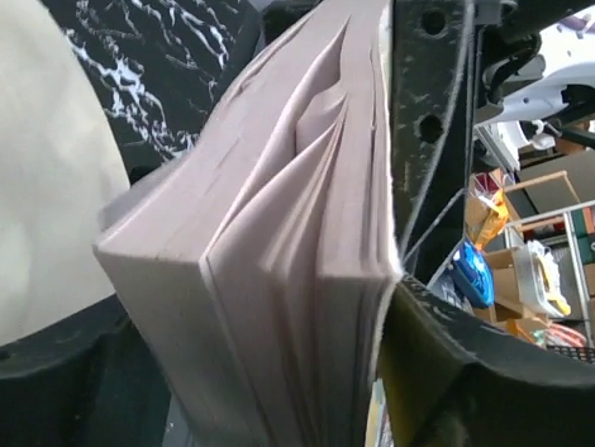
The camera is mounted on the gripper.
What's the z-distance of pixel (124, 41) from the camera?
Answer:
Its depth is about 459 mm.
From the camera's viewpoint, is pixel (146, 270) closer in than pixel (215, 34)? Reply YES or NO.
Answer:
YES
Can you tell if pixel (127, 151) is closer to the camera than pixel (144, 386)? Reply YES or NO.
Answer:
NO
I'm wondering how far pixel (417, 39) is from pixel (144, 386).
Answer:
Just about 126 mm.
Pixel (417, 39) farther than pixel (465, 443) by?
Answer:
Around 73 mm deeper.
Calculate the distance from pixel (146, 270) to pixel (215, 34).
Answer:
549 mm or so.
